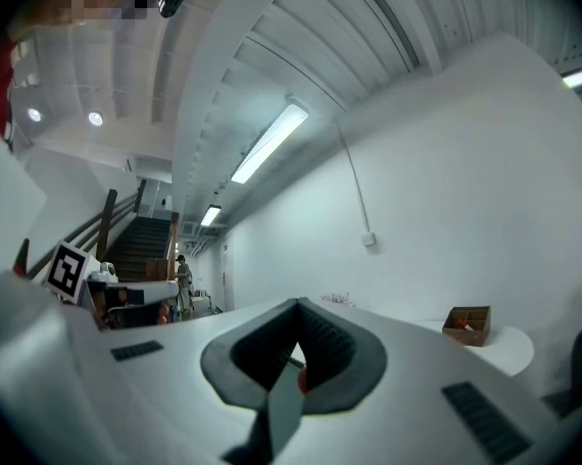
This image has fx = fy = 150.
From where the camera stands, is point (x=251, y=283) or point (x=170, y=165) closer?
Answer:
That would be point (x=251, y=283).
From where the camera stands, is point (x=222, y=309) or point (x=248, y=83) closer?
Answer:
That would be point (x=248, y=83).
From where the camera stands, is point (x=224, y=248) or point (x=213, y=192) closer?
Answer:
That would be point (x=213, y=192).
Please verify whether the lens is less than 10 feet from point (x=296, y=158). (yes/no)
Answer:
yes
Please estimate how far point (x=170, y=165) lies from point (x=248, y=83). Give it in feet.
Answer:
It's about 19.3 feet.
